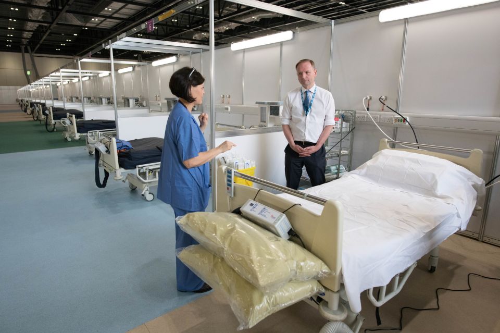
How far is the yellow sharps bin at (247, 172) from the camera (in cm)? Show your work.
Opposite edges: (234, 182), (255, 167)
True size ≈ 29.2 cm
Apparent size = √((255 - 234)² + (182 - 167)²) = 26 px
Focal length ≈ 310 px
Depth = focal length × true size / apparent size = 310 × 29.2 / 26 = 348.2 cm
